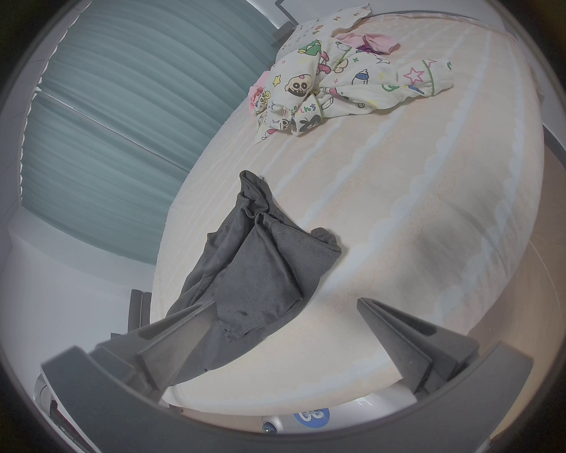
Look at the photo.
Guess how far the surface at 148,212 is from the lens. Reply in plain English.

The surface at 148,212 appears at a camera distance of 146.3 cm.

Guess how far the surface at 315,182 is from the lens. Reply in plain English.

The surface at 315,182 appears at a camera distance of 18.8 cm.

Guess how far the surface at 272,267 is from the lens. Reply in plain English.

The surface at 272,267 appears at a camera distance of 16.2 cm.

